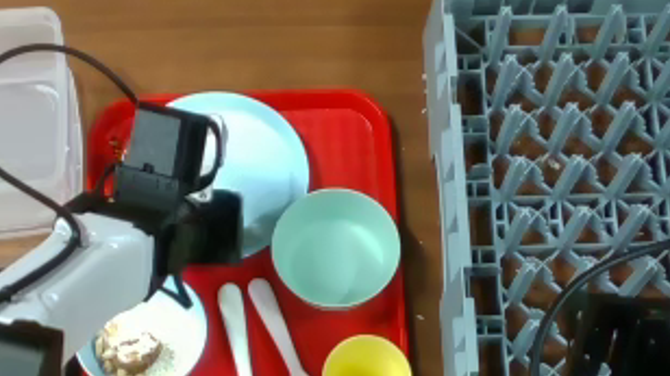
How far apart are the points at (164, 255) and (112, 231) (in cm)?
5.3
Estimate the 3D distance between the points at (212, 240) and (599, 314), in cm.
35.5
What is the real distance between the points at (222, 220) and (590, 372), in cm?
34.6
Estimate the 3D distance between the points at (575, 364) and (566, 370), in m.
0.009
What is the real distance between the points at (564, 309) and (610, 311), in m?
0.074
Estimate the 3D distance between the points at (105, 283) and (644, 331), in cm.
33.7
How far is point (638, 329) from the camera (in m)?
0.622
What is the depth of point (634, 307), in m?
0.625
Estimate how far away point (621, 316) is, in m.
0.639
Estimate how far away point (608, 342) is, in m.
0.647
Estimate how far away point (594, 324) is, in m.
0.639
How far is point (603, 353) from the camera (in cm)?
65.0
